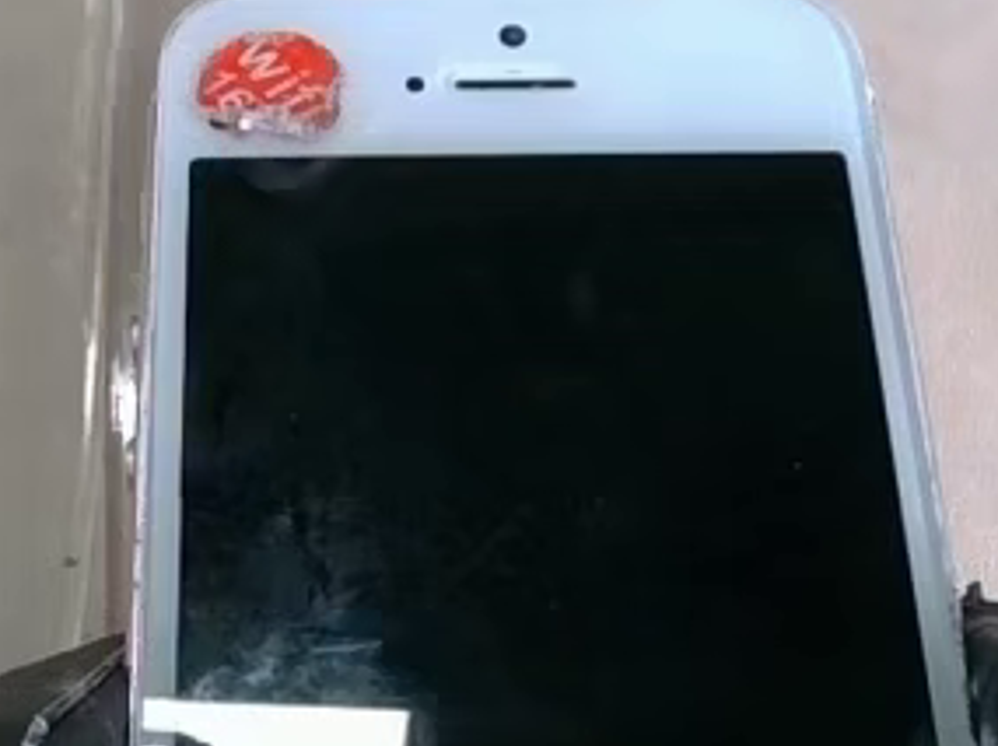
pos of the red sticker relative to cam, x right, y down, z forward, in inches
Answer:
(-0.4, -1.4, 4.1)
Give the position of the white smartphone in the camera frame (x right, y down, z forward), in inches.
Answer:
(0.3, 0.2, 3.7)
